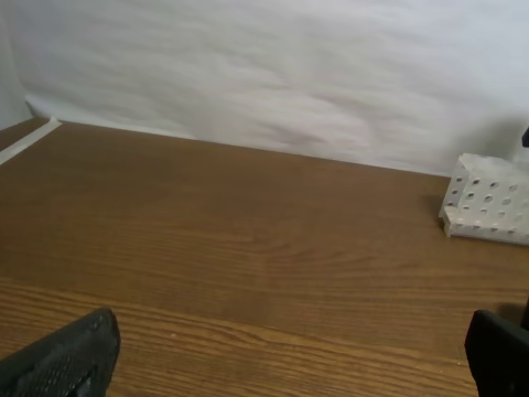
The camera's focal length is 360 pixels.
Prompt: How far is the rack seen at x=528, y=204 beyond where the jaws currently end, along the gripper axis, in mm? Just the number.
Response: 329

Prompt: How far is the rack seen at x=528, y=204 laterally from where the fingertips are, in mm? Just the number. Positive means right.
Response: +268

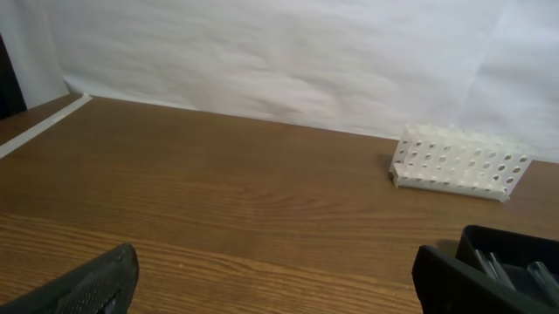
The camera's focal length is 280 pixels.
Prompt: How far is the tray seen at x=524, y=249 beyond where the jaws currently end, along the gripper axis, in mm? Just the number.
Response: 188

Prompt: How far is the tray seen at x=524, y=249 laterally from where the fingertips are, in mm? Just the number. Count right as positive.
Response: +276

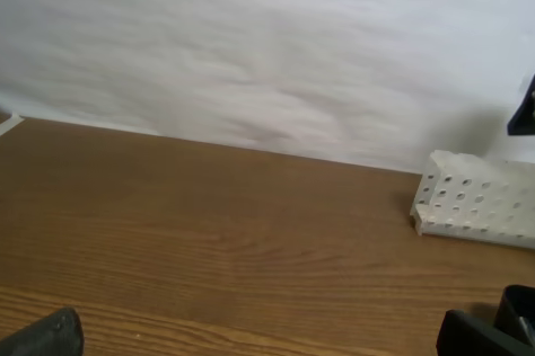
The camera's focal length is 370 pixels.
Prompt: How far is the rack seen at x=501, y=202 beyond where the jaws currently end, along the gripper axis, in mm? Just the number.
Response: 329

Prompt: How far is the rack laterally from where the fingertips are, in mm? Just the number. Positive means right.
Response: +268

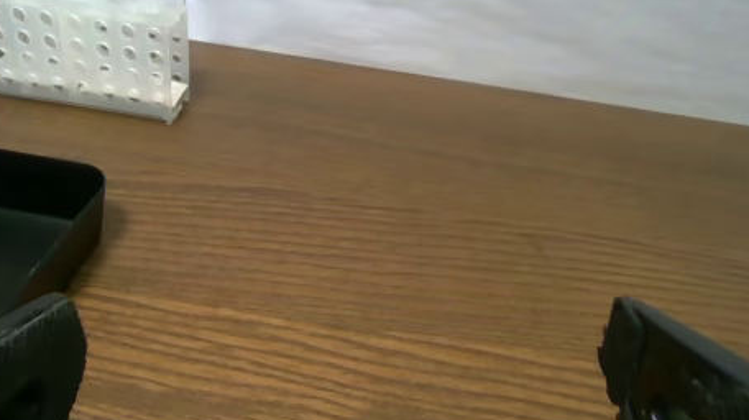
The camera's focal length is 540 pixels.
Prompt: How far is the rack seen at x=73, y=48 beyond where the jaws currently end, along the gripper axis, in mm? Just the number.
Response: 359

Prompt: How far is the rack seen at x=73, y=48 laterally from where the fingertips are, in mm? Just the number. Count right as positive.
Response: -229

